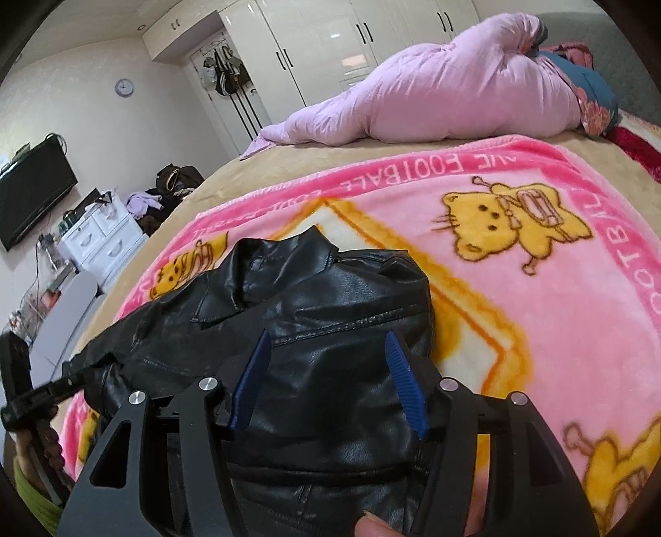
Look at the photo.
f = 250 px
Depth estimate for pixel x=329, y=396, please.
around 16.0 cm
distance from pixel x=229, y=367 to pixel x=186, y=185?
around 236.0 cm
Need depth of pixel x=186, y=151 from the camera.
around 231.8 cm
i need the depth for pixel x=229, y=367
around 8.6 cm
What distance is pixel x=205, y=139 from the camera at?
around 262.2 cm
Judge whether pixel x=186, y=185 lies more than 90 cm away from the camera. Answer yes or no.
yes
